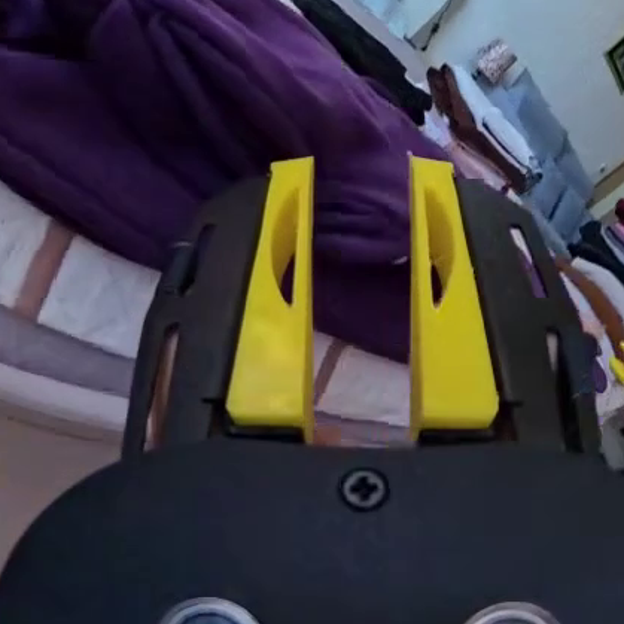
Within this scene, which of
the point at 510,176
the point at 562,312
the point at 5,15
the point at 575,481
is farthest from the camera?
the point at 510,176

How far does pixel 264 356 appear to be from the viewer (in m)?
0.079

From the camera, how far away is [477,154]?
723mm

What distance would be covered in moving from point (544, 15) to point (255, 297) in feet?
9.721

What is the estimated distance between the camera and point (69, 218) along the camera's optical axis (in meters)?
0.155

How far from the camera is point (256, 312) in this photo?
8.4cm

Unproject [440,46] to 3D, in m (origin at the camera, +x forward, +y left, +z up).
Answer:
(2.076, -0.779, 1.557)

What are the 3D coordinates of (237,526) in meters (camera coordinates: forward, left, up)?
(0.055, 0.010, -0.030)

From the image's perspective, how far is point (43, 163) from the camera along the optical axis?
14.5 centimetres

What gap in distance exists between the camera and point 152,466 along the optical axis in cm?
6.1

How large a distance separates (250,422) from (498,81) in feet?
9.133

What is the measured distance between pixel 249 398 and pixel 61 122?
0.153 m

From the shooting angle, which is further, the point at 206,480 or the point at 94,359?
the point at 94,359

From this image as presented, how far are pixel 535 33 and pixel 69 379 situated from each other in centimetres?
298.6

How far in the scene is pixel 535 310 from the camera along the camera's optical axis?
78mm

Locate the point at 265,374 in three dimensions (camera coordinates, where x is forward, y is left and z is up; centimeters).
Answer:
(7.7, 0.8, -1.1)

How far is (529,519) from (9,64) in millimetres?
218

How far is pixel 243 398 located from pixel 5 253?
12.5 cm

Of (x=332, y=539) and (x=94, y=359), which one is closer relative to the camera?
(x=332, y=539)

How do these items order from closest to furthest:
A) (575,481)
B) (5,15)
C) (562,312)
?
(575,481) < (562,312) < (5,15)

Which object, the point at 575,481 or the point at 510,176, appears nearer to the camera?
the point at 575,481

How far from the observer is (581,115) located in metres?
2.630

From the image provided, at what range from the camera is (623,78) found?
2339 millimetres
